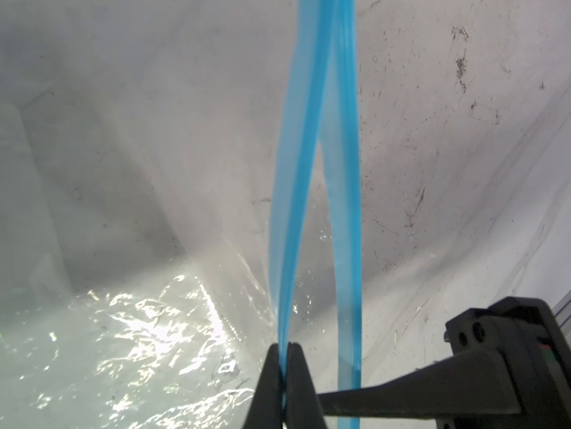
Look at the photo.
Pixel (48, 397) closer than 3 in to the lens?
No.
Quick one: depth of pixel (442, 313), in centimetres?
It's roughly 25.7 cm from the lens.
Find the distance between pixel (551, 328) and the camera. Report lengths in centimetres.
It's roughly 10.5 cm from the lens.
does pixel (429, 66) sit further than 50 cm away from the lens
No.
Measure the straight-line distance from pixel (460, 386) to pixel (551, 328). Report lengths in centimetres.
About 4.6 cm apart.
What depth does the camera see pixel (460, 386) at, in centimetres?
It's 9.7 cm away.
